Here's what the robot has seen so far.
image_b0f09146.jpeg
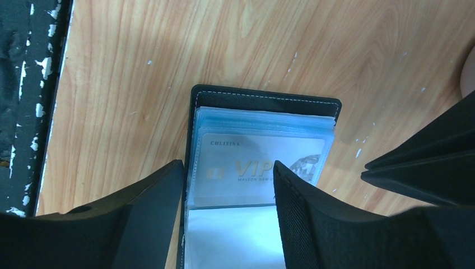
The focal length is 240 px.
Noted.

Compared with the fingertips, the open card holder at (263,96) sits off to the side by 2 cm right.
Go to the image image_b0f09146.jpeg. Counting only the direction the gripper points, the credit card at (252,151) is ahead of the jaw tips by 1 cm.
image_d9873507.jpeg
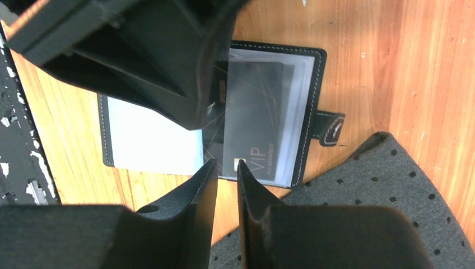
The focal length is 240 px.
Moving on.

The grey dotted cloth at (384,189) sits 11 cm from the gripper's fingertips.
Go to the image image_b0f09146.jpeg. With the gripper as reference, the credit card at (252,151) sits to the right.
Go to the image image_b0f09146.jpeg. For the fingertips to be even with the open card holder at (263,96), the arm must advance 3 cm.
